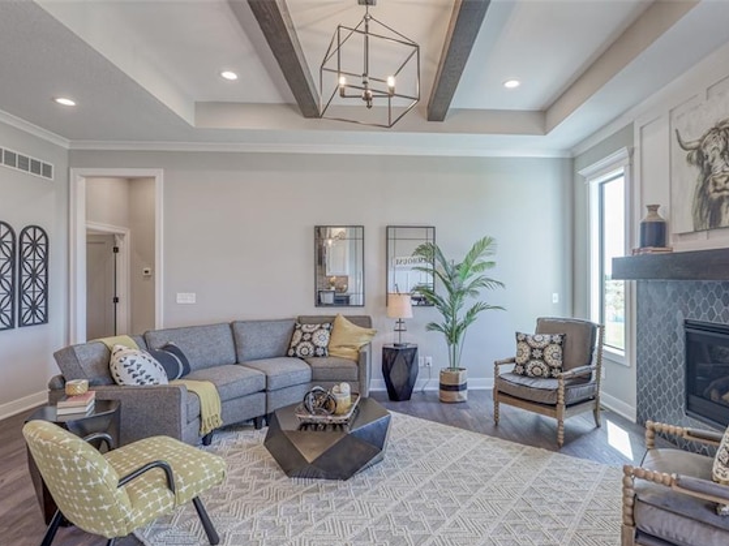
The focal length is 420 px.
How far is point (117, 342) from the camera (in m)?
3.461
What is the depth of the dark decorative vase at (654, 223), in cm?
351.8
